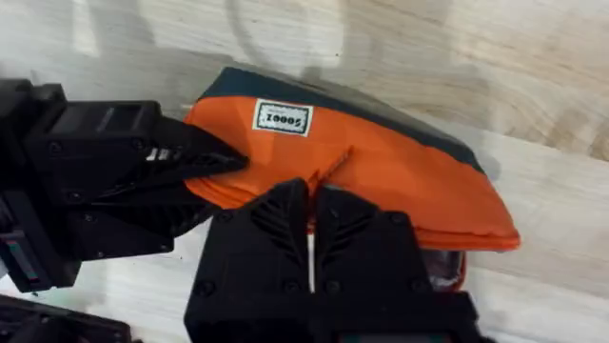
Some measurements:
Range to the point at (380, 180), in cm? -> approx. 21.2 cm
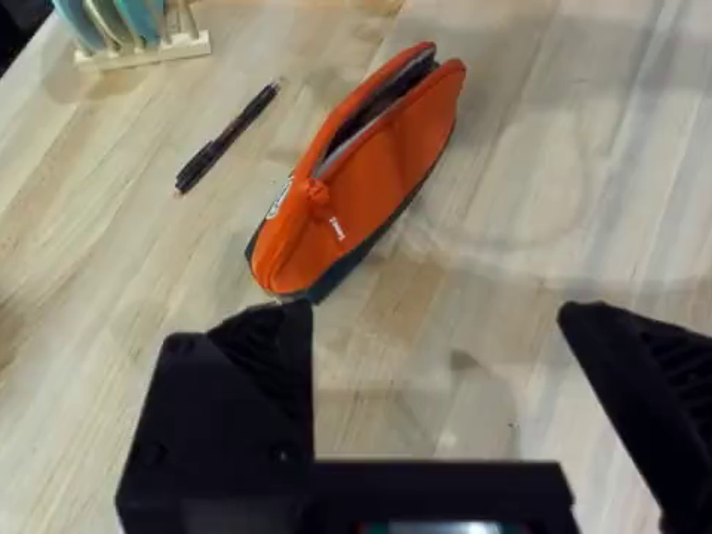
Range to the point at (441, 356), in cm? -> approx. 42.3 cm
